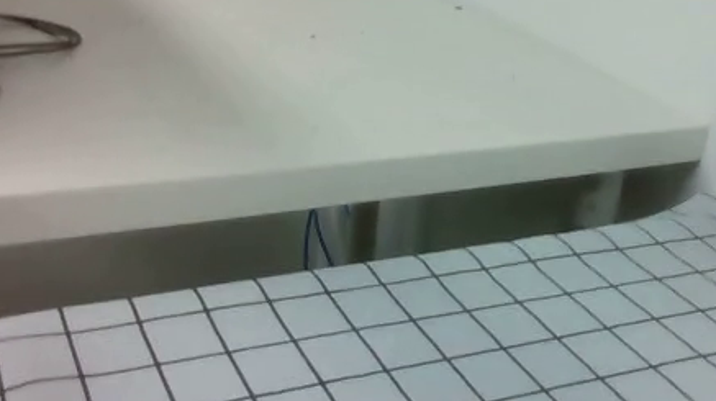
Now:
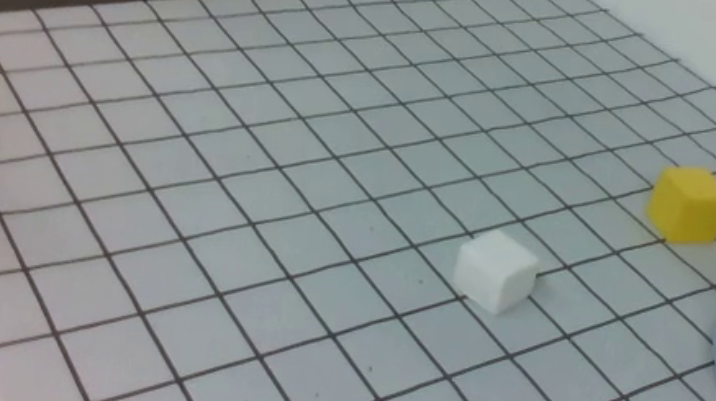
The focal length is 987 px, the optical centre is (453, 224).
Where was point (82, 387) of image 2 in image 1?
out of view
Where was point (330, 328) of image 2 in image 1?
out of view
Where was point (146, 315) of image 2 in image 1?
out of view
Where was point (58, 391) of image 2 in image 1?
out of view
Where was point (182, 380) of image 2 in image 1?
out of view
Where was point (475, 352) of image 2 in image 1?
out of view
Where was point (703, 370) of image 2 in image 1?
out of view
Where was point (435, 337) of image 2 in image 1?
out of view
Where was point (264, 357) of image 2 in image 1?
out of view
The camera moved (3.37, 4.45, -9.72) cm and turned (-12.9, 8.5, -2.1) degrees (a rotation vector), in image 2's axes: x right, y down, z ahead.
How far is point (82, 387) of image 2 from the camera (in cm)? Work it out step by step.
Same point in image 1: out of view, so can't triangulate
Depth ≈ 44.3 cm
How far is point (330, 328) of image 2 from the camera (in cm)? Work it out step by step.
Same point in image 1: out of view, so can't triangulate
Depth ≈ 50.7 cm
